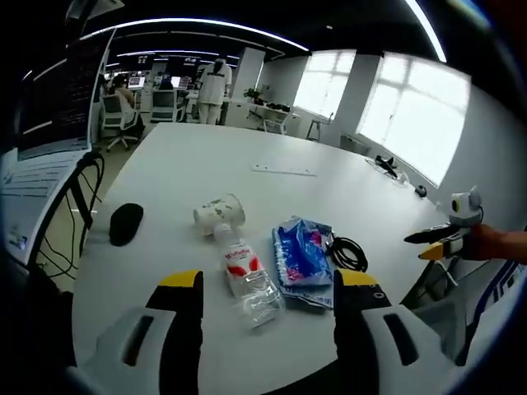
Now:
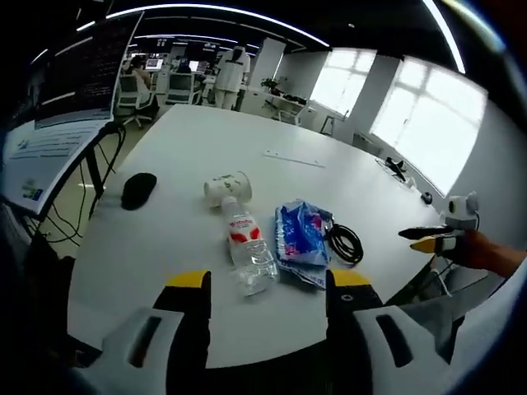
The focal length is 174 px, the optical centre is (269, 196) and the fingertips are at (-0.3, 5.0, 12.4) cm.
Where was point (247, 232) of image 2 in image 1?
[245, 264]
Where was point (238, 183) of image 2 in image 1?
[229, 208]
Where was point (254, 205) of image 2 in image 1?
[248, 227]
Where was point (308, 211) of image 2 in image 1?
[306, 228]
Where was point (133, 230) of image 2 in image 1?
[125, 266]
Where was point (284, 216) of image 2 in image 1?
[282, 237]
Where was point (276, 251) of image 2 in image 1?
[278, 277]
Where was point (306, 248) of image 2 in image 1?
[310, 271]
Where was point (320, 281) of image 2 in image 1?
[327, 300]
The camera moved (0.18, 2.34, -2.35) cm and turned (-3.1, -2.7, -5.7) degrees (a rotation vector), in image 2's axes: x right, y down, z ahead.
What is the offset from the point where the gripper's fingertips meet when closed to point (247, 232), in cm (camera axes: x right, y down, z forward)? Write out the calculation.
Same point in image 1: (245, 264)
Lens distortion: too large to triangulate
Depth ≈ 25.5 cm
Right of the camera = (x − centre x) × depth ÷ focal length = (247 − 269) × 25.5 ÷ 174 = -3.2 cm
Down from the camera = (y − centre y) × depth ÷ focal length = (232 − 196) × 25.5 ÷ 174 = 5.3 cm
Offset = (right, down, depth) − fingertips = (-3.2, 5.3, 25.5) − (-0.3, 5.0, 12.4) = (-2.9, 0.3, 13.1) cm
Would closing now pinch that exact spot? no
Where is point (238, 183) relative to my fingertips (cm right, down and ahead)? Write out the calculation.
Same point in image 1: (229, 208)
Lens distortion: small
With the camera's turn undone = (229, 208) rotated by (3.1, 2.7, 5.7) degrees = (237, 195)
Shift in y = 195 − 183 = 12 px
Pixels from centre = 195 − 196 = -1 px
Depth = (focal length × move down − pixels from centre × move ahead) ÷ shift = (174 × 2.34 − (-1) × (-2.35)) ÷ 12 = (407.16 − 2.35) ÷ 12 = 404.81 ÷ 12 = 33.7 cm
Right of the camera = (x − centre x) × depth ÷ focal length = (238 − 269) × 33.7 ÷ 174 = -6.0 cm
Down from the camera = (y − centre y) × depth ÷ focal length = (183 − 196) × 33.7 ÷ 174 = -2.5 cm
Offset = (right, down, depth) − fingertips = (-6.0, -2.5, 33.7) − (-0.3, 5.0, 12.4) = (-5.7, -7.5, 21.3) cm
Would closing now pinch that exact spot? no
